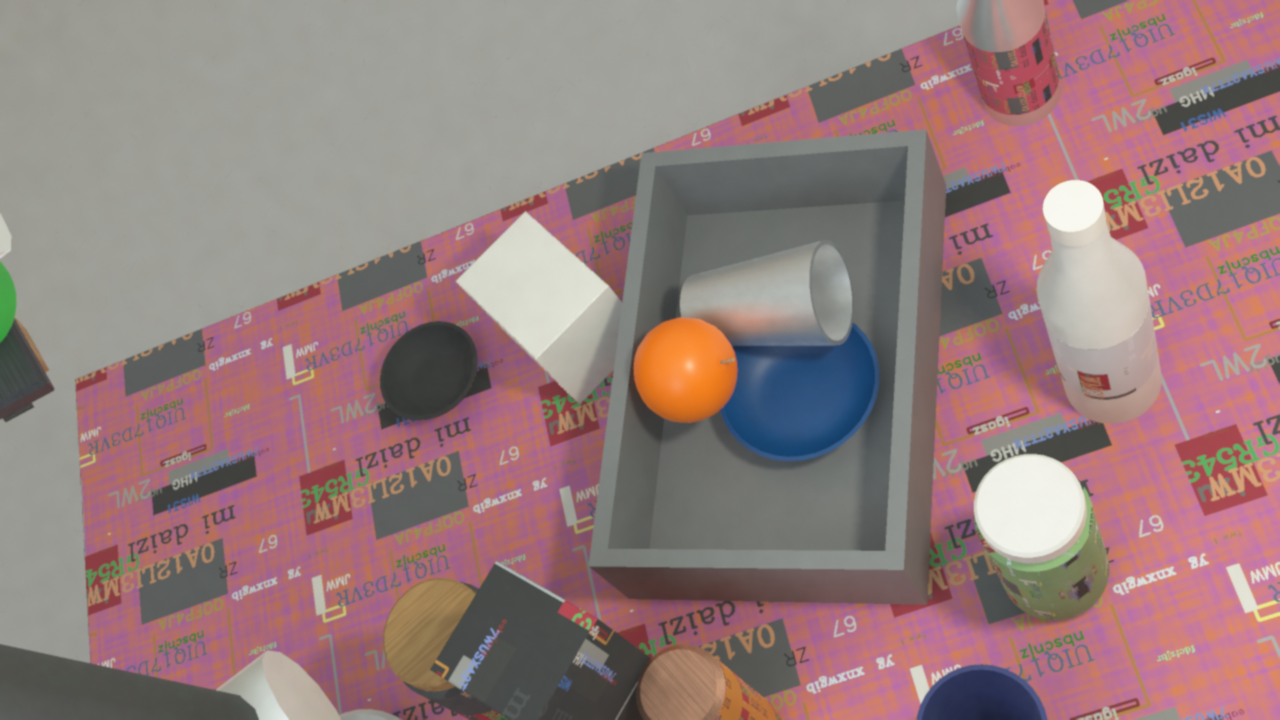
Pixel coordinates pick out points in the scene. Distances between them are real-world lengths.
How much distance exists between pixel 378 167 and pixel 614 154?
39.2 centimetres

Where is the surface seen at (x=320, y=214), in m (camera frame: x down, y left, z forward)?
(-0.224, 0.491, 2.515)

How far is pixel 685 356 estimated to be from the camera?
1.035 metres

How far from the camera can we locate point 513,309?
3.679 ft

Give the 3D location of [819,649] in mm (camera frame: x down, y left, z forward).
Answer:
(183, -114, 1036)

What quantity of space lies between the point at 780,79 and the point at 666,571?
1.421 meters

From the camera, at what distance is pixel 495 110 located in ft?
8.139

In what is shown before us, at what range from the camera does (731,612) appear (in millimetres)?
1066

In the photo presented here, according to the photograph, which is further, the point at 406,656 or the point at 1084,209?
the point at 406,656

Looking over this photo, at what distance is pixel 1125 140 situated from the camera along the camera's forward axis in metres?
1.107

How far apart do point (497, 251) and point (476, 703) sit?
31.7 cm

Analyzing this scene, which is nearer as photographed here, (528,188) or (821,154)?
(821,154)

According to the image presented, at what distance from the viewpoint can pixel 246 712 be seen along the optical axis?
910 millimetres

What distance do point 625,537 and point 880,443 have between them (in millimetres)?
179

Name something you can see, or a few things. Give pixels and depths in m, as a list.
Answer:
- bottle (1097,310): 0.900 m
- jar (1041,536): 0.886 m

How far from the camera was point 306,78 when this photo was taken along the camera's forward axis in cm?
264.2

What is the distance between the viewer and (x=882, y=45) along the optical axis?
2.291 m

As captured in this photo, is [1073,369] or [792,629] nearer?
[1073,369]
